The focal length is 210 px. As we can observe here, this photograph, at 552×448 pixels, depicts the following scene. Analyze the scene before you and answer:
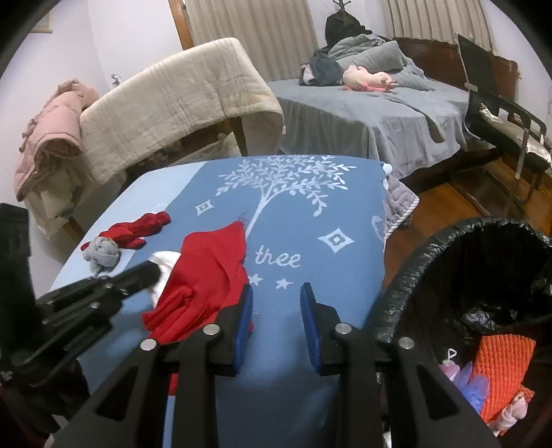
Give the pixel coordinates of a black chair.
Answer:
(500, 117)

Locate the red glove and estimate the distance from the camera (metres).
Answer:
(207, 276), 0.160 metres

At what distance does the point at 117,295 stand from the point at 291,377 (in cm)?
13.5

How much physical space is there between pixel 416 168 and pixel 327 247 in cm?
85.1

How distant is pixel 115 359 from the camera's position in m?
0.146

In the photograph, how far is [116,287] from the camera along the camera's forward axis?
0.118m

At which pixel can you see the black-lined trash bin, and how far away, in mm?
[407, 293], 128 mm

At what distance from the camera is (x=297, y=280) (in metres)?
0.179

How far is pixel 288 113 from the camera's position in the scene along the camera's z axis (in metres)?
1.162

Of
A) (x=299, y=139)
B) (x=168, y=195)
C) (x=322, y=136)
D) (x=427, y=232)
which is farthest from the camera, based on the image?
(x=299, y=139)

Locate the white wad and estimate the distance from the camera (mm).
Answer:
(166, 262), 162 mm

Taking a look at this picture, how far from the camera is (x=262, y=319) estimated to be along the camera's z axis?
0.160m

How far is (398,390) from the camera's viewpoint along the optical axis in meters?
0.047

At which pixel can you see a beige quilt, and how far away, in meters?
(179, 103), 0.493 meters

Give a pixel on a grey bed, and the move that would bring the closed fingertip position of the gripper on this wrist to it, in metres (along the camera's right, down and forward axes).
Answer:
(373, 114), offset (0.343, -0.466, 0.477)

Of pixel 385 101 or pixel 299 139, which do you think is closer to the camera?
pixel 385 101

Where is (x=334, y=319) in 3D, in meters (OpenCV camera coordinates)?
(0.026, 0.037, 0.086)

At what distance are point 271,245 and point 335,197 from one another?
98mm

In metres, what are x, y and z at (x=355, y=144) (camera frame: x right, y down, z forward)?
(0.284, -0.322, 0.669)

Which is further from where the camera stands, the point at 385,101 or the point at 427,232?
the point at 427,232

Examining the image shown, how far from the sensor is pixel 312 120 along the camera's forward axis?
3.036ft

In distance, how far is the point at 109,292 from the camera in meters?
0.111

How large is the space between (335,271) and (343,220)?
0.063 m
